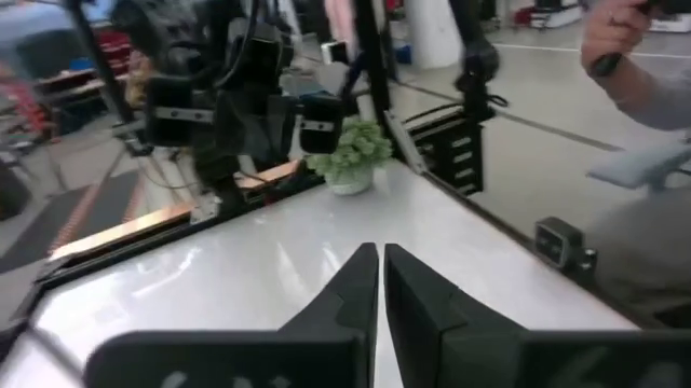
Input: Which one's further back, the spot at pixel [117, 105] or the plant at [351, 154]?
(A) the spot at pixel [117, 105] (B) the plant at [351, 154]
Output: (A)
Input: Is distance camera to the spot at pixel [384, 235] smaller than 30 cm?
(A) No (B) Yes
Output: (A)
Input: depth from camera for the spot at pixel [357, 183]
(A) 126.2 cm (B) 252.6 cm (C) 63.1 cm
Output: (C)
Input: Tell me which of the spot at pixel [299, 205] and the spot at pixel [268, 345] sits nearer to the lens.
(A) the spot at pixel [268, 345] (B) the spot at pixel [299, 205]
Output: (A)
Input: What distance is there between the plant at [351, 154] and the spot at pixel [406, 254]?
(A) 50.2 cm (B) 31.2 cm
Output: (A)
